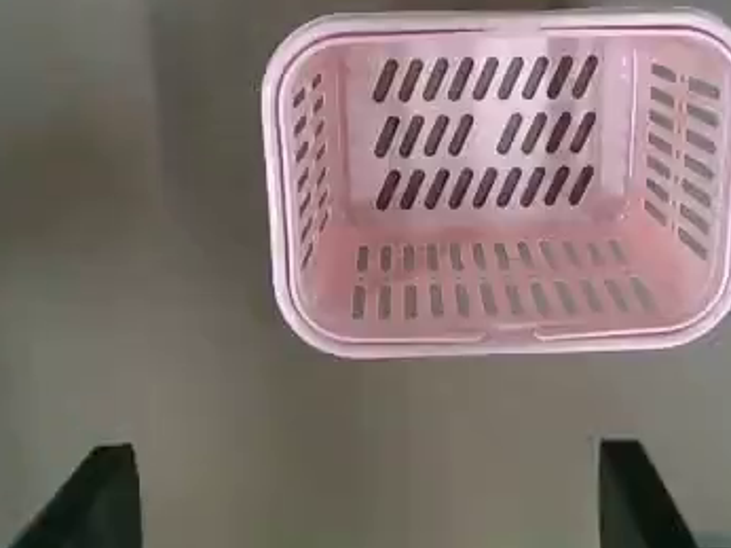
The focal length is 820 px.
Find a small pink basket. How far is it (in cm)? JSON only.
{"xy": [495, 180], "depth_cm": 61.8}
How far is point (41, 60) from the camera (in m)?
0.589
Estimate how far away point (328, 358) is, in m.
0.652
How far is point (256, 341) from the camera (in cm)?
64.7
